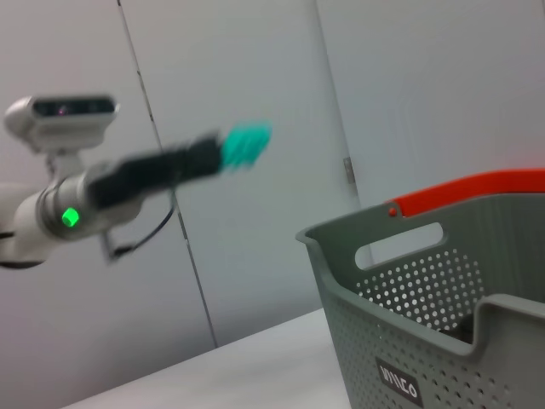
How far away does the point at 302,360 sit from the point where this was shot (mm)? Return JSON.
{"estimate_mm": 681}
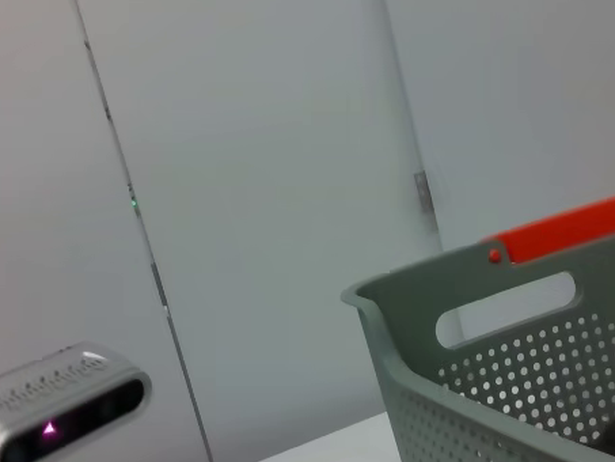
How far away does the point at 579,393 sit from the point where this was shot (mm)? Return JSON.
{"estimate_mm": 571}
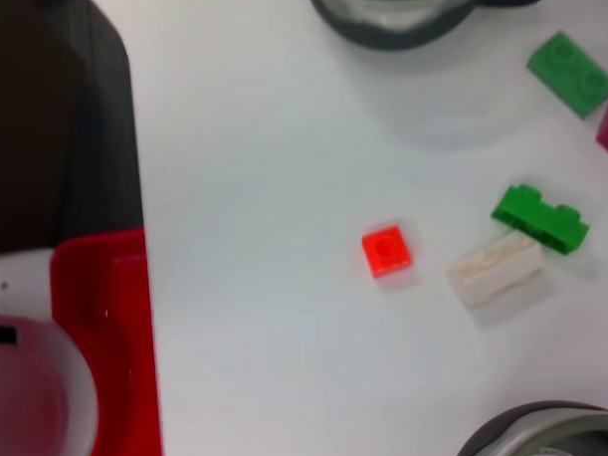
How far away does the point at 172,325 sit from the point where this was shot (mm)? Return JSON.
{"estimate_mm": 246}
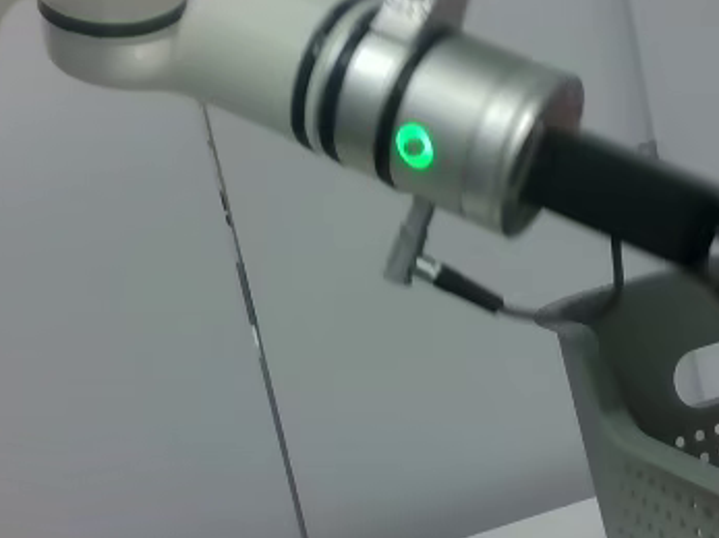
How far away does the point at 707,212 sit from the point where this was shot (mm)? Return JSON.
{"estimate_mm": 455}
